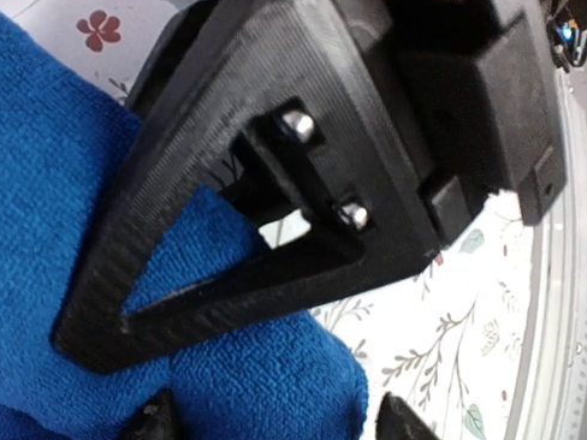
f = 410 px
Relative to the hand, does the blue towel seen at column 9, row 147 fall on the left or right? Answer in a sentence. With respect to the fingers, the blue towel seen at column 9, row 147 is located on the left.
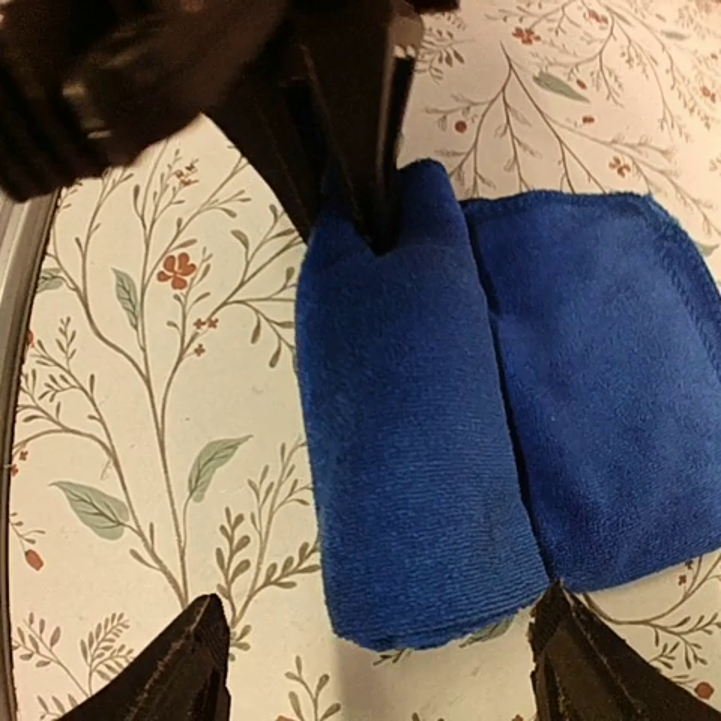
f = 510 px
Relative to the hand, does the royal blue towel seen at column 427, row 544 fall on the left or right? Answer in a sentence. With respect to the fingers, the royal blue towel seen at column 427, row 544 is located on the right.
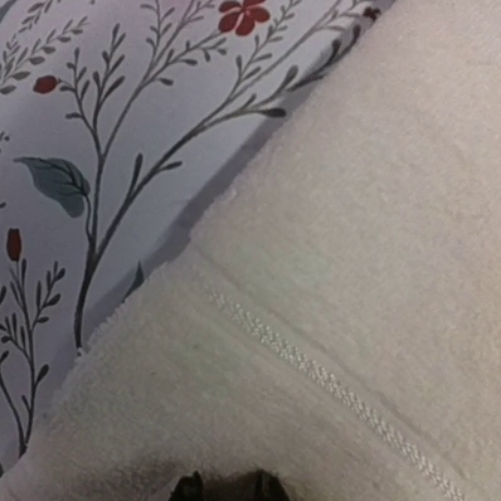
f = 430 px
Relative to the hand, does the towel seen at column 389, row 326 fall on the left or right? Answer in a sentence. With respect to the fingers, the towel seen at column 389, row 326 is located on the right.
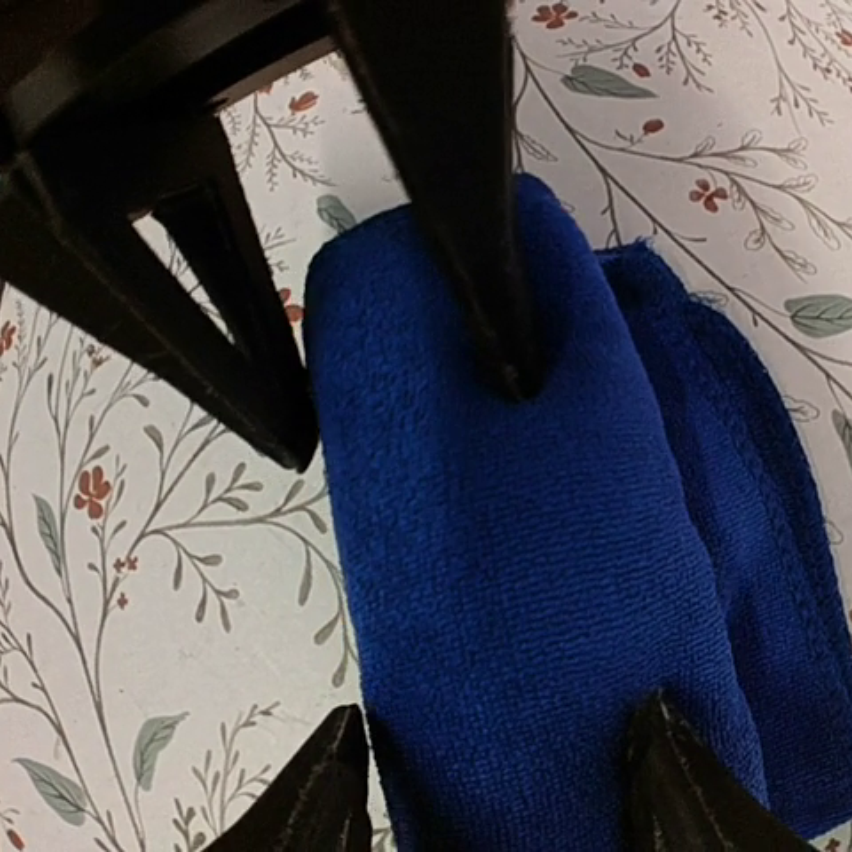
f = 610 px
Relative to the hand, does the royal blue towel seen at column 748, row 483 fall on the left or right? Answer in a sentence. With respect to the fingers, the royal blue towel seen at column 748, row 483 is located on the right.
